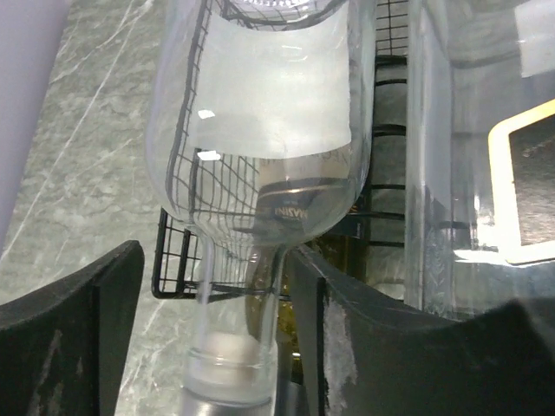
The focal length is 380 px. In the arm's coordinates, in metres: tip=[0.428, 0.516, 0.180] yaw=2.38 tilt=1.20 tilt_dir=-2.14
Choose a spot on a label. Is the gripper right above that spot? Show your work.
Label: pixel (538, 140)
Where the gripper would land: (215, 253)
Offset right in the picture ≈ 0.105 m
Offset up in the picture ≈ 0.022 m
Picture right, in the arm's axes = (cos(yaw), sin(yaw)) = (cos(2.38), sin(2.38)) = (-0.724, 0.690)
Picture up, in the arm's axes = (-sin(yaw), cos(yaw)) = (-0.690, -0.724)
Move = offset right × picture right + offset up × picture up = 0.105 × (-0.724, 0.690) + 0.022 × (-0.690, -0.724) = (-0.091, 0.057) m
New position = tip + move = (0.428, 0.516) + (-0.091, 0.057) = (0.337, 0.573) m
Length of the move = √((-0.091)² + 0.057²) = 0.107 m
Lined up (within 0.02 m)? 0.107 ≥ 0.02, so no
